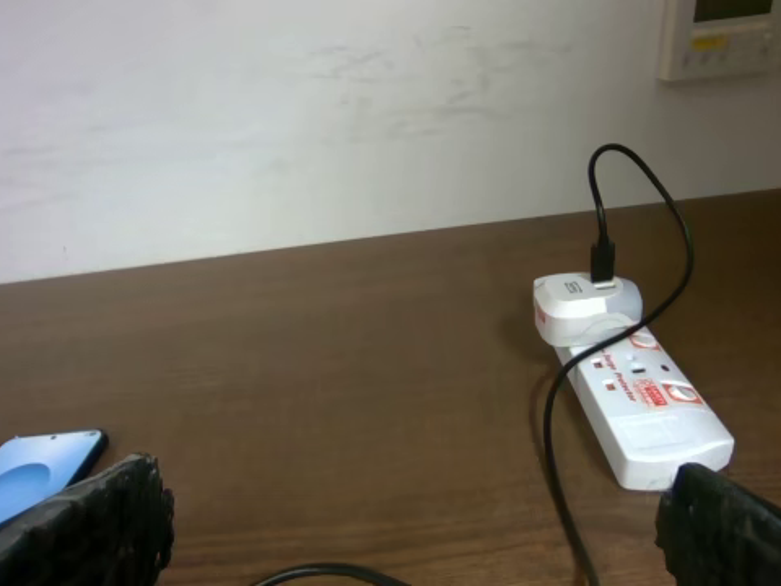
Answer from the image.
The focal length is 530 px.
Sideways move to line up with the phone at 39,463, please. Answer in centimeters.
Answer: left by 24.7
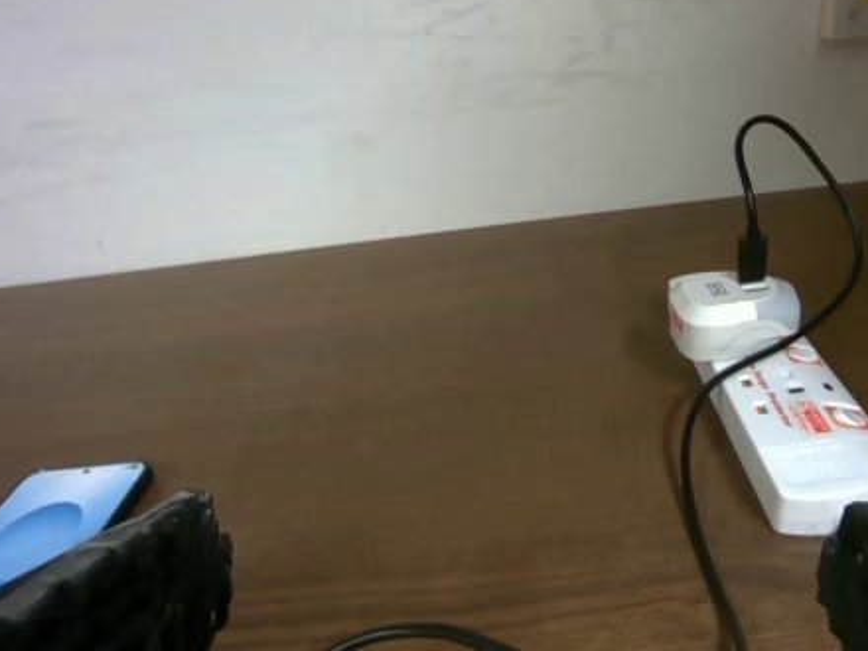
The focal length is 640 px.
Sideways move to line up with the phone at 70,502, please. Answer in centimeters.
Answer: left by 24.7
